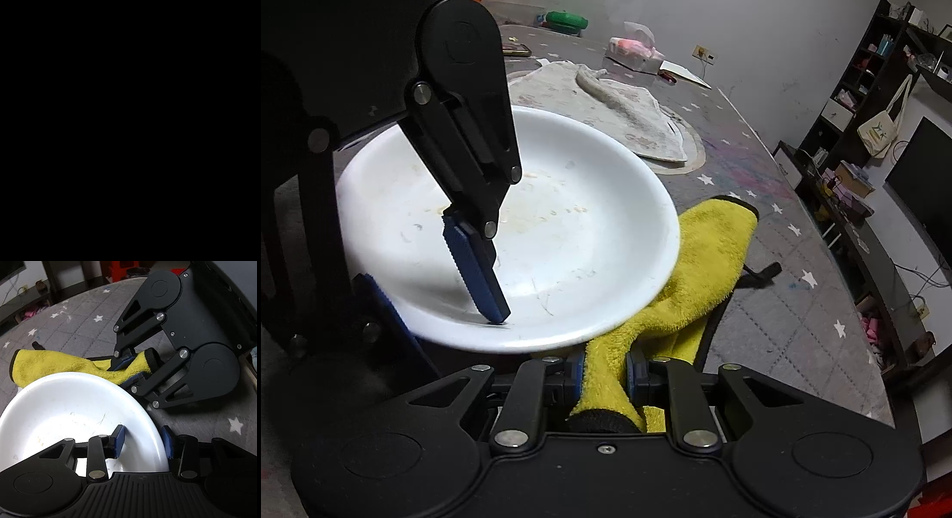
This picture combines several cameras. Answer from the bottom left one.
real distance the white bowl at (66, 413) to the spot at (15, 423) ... 7.3 centimetres
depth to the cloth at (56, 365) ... 18.3 centimetres
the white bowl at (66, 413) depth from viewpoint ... 17.7 centimetres
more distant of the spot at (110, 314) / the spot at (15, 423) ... the spot at (110, 314)
